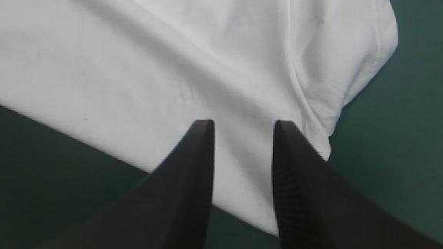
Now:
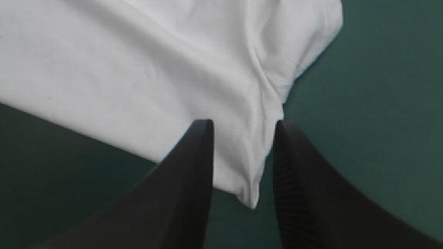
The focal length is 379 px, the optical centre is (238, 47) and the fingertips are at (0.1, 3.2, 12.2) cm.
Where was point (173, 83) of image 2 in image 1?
[209, 107]
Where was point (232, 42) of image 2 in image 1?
[271, 65]
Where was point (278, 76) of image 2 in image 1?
[323, 105]
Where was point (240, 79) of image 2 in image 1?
[280, 106]
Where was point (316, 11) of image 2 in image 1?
[366, 31]
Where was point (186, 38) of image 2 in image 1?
[222, 59]
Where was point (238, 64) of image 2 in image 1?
[277, 89]
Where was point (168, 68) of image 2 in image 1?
[204, 90]
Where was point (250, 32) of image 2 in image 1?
[290, 54]
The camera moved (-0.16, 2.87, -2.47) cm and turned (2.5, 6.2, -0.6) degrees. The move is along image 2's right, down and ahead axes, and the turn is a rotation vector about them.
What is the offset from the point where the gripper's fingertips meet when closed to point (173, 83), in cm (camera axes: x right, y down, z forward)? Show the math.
Same point in image 1: (209, 107)
Lens distortion: small
Without the rotation = (209, 107) rotated by (-2.5, -6.2, 0.6) degrees = (166, 125)
Shift in y = 125 - 83 = 42 px
Pixels from centre = 125 - 47 = 78 px
Depth = (focal length × move down - pixels from centre × move ahead) / shift = (379 × 2.87 - 78 × (-2.47)) / 42 = (1087.73 - (-192.66)) / 42 = 1280.39 / 42 = 30.5 cm
Right of the camera = (x - centre x) × depth / focal length = (173 - 238) × 30.5 / 379 = -5.2 cm
Down from the camera = (y - centre y) × depth / focal length = (83 - 47) × 30.5 / 379 = 2.9 cm
Offset = (right, down, depth) - fingertips = (-5.2, 2.9, 30.5) - (0.1, 3.2, 12.2) = (-5.3, -0.3, 18.3) cm
Is that point where the fingertips would close? no
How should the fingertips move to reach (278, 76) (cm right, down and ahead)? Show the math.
Same point in image 1: (323, 105)
Lens distortion: small
Without the rotation = (323, 105) rotated by (-2.5, -6.2, 0.6) degrees = (281, 122)
Shift in y = 122 - 76 = 46 px
Pixels from centre = 122 - 47 = 75 px
Depth = (focal length × move down - pixels from centre × move ahead) / shift = (379 × 2.87 - 75 × (-2.47)) / 46 = (1087.73 - (-185.25)) / 46 = 1272.98 / 46 = 27.7 cm
Right of the camera = (x - centre x) × depth / focal length = (278 - 238) × 27.7 / 379 = 2.9 cm
Down from the camera = (y - centre y) × depth / focal length = (76 - 47) × 27.7 / 379 = 2.1 cm
Offset = (right, down, depth) - fingertips = (2.9, 2.1, 27.7) - (0.1, 3.2, 12.2) = (2.8, -1.1, 15.5) cm
Is that point where the fingertips would close? no
